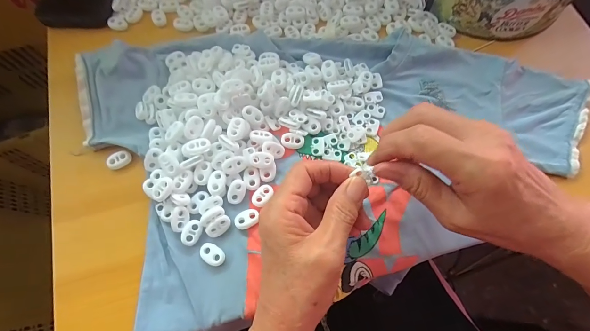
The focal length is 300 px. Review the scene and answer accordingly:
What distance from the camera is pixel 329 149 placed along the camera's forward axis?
0.959 feet

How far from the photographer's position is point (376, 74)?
1.030 feet

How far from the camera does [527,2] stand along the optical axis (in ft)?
0.963

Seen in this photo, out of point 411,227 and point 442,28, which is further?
point 442,28

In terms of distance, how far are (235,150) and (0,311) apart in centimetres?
60.2

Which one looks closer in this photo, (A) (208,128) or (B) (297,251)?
(B) (297,251)

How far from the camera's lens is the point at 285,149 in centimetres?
29.2

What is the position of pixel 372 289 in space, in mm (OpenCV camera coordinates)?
(100, 160, 384)

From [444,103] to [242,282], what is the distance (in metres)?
0.261

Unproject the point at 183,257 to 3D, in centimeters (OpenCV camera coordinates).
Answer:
(-9.6, 8.0, 25.7)

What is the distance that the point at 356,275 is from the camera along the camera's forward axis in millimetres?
255

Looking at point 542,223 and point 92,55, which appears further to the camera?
point 92,55

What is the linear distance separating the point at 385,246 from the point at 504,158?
0.123m

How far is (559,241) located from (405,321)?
229 millimetres

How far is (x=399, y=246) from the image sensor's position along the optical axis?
0.261 m

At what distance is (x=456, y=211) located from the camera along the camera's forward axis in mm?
198

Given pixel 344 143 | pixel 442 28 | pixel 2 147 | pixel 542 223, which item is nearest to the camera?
pixel 542 223

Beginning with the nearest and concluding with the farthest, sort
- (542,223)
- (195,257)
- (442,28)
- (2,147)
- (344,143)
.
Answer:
1. (542,223)
2. (195,257)
3. (344,143)
4. (442,28)
5. (2,147)

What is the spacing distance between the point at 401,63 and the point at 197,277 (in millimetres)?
290

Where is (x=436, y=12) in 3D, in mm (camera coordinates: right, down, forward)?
(161, -175, 340)

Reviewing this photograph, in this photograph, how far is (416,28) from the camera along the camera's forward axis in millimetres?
339

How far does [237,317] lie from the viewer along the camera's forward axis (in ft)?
0.807

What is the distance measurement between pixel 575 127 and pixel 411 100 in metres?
0.158
